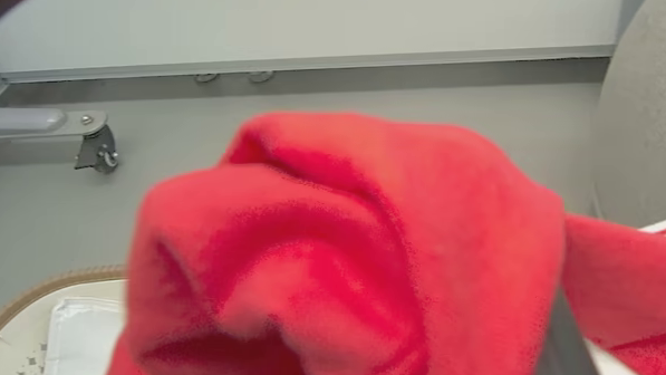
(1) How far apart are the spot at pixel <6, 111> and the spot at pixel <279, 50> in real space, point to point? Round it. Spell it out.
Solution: thirty-seven centimetres
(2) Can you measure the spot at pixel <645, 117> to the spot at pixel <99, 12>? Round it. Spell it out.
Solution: seventy-three centimetres
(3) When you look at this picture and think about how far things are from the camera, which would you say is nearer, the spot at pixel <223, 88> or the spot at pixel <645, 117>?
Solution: the spot at pixel <645, 117>
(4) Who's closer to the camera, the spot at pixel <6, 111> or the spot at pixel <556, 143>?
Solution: the spot at pixel <556, 143>
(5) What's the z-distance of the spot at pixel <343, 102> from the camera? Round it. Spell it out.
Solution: eighty-four centimetres
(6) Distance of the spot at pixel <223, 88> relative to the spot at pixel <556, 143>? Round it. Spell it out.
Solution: fifty-four centimetres
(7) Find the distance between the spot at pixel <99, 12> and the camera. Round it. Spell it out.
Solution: eighty centimetres
